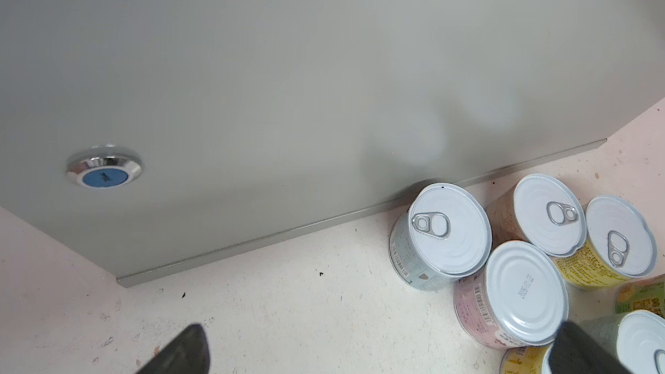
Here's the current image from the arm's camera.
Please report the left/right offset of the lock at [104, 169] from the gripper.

114 millimeters to the left

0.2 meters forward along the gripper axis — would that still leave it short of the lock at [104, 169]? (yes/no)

no

